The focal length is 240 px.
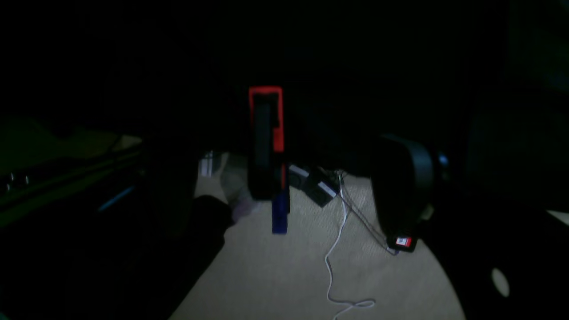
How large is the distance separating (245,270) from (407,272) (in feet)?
2.446

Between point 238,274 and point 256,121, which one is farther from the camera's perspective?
point 238,274

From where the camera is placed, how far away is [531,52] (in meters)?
0.176

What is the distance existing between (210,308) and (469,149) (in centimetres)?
141.9

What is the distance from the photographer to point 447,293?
3.465 feet

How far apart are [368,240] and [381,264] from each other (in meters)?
0.135

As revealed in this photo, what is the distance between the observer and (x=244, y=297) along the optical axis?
1.206 m

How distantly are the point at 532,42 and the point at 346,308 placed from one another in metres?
1.253

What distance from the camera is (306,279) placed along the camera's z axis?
1.134 metres

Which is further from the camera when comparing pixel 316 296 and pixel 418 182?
pixel 316 296

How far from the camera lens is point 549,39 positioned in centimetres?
17.2

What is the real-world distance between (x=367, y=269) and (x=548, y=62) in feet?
3.529

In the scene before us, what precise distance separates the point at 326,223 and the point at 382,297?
0.449 metres

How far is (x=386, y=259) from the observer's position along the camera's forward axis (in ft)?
3.477

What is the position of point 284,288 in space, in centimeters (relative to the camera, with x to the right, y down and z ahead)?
(-2.0, 60.4, 116.0)

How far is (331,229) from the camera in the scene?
41.49 inches

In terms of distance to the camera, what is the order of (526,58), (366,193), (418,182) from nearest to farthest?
(418,182)
(526,58)
(366,193)

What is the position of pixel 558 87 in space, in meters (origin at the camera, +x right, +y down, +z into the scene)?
(0.206, -0.057, 0.180)

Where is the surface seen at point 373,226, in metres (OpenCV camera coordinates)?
(0.359, 0.272, 1.026)

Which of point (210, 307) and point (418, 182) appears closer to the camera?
point (418, 182)

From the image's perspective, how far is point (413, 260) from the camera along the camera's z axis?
3.422 ft

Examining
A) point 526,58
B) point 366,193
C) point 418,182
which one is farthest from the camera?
point 366,193

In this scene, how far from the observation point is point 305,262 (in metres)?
1.114
